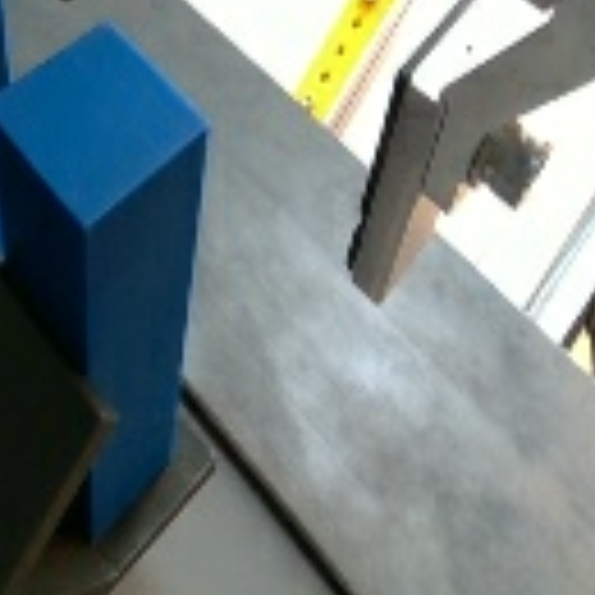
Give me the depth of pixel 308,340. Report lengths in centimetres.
41.1 centimetres from the camera.
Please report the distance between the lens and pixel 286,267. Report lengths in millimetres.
Somewhere near 434 millimetres.
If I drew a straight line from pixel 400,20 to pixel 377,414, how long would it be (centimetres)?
About 27.7 centimetres apart.
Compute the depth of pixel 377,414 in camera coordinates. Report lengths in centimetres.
Somewhere near 40.0 centimetres.
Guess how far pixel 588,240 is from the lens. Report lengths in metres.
Roughly 0.532 metres.
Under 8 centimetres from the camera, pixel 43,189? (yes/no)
No.
